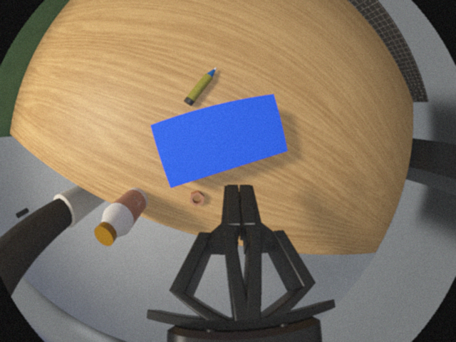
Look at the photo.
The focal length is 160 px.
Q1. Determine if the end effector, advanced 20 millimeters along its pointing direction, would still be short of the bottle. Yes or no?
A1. no

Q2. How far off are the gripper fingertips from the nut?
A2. 180 millimeters

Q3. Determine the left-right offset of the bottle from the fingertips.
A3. 154 millimeters to the left

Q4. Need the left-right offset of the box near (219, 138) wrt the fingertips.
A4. 20 millimeters to the left

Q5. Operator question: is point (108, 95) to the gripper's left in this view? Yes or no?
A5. yes

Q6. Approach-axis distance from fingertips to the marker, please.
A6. 194 millimeters

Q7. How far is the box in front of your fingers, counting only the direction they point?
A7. 106 millimeters

